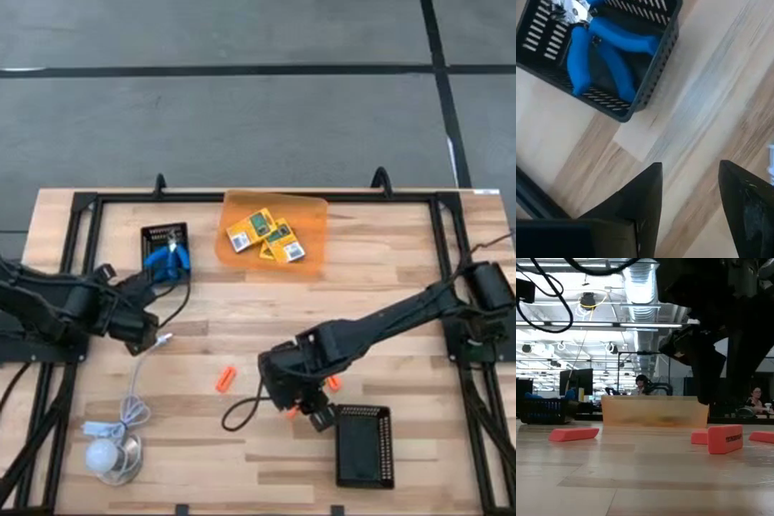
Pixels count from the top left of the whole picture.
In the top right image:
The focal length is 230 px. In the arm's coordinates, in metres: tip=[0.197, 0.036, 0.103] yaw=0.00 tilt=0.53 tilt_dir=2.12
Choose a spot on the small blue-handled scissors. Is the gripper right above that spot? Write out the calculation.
Small blue-handled scissors: pixel (603, 54)
Going straight down, the gripper lands at: (719, 162)
Offset right in the image ≈ -0.111 m
Offset up in the image ≈ 0.111 m
Image right, in the arm's axes = (cos(yaw), sin(yaw)) = (cos(0.00), sin(0.00)) = (1.000, 0.000)
Image up, in the arm's axes = (-sin(yaw), cos(yaw)) = (0.000, 1.000)
Move = offset right × image right + offset up × image up = -0.111 × (1.000, 0.000) + 0.111 × (0.000, 1.000) = (-0.111, 0.111) m
Target = tip + move = (0.197, 0.036) + (-0.111, 0.111) = (0.086, 0.147) m
Distance to move = √((-0.111)² + 0.111²) = 0.157 m
Lined up (within 0.02 m)? 0.157 ≥ 0.02, so no
